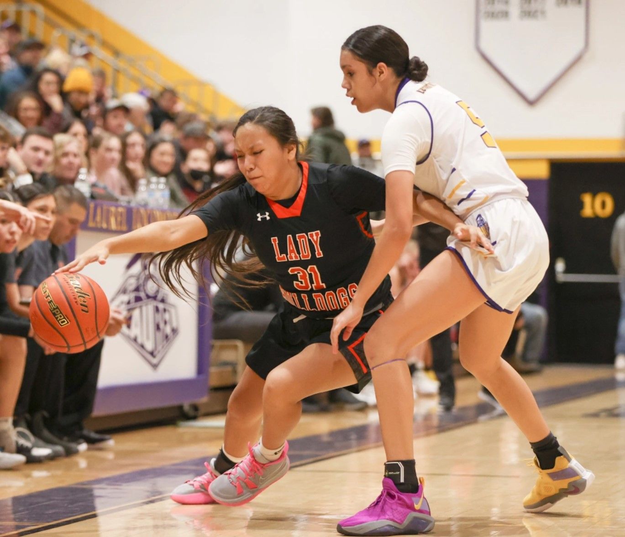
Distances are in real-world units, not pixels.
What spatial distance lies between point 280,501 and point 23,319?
2.48m

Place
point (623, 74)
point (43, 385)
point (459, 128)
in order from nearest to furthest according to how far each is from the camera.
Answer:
point (459, 128) → point (43, 385) → point (623, 74)

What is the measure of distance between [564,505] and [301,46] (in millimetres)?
18765

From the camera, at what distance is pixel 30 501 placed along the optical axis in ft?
25.8

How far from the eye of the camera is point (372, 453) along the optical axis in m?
10.5

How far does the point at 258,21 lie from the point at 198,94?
61.8 inches

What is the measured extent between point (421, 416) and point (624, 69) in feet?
37.3

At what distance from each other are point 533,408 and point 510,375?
171 millimetres

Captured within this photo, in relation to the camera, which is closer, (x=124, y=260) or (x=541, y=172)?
(x=124, y=260)

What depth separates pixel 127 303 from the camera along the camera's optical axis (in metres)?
11.9

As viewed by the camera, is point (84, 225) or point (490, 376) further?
point (84, 225)

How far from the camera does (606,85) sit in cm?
2446

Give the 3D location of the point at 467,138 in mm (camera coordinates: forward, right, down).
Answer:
(6678, 535, -447)

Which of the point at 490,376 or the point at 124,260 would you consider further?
the point at 124,260

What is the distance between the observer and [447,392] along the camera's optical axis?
14.7m

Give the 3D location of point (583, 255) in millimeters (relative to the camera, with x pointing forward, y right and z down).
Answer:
(25362, 3545, -173)

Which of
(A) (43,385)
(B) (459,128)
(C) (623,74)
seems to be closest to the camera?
(B) (459,128)

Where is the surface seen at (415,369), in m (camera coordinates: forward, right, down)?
(17.53, 0.93, 0.91)

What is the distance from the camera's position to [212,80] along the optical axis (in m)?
32.2

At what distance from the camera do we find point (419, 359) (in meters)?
18.3

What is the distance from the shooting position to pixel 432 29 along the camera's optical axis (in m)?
25.0

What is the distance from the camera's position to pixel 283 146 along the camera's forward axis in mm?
7036

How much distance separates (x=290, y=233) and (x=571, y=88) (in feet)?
59.1
